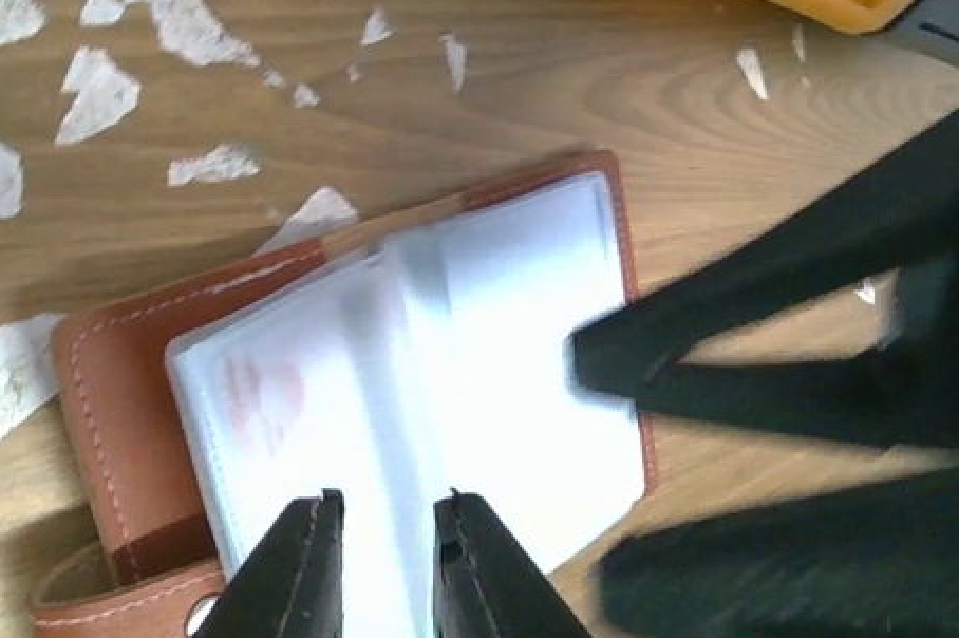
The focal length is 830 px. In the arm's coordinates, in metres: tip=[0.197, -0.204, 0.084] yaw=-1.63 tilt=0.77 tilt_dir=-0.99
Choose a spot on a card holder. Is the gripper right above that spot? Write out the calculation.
Card holder: at (115, 611)
Spot straight below the gripper: (189, 455)
Gap right in the image ≈ -0.012 m
Gap up in the image ≈ -0.025 m
Image right, in the arm's axes = (cos(yaw), sin(yaw)) = (cos(-1.63), sin(-1.63)) = (-0.059, -0.998)
Image up, in the arm's axes = (-sin(yaw), cos(yaw)) = (0.998, -0.059)
Move = gap right × image right + gap up × image up = -0.012 × (-0.059, -0.998) + (-0.025) × (0.998, -0.059) = (-0.024, 0.013) m
New position = tip + move = (0.197, -0.204) + (-0.024, 0.013) = (0.173, -0.191) m
Distance to move = √((-0.024)² + 0.013²) = 0.027 m
Lined up (within 0.02 m)? 0.027 ≥ 0.02, so no
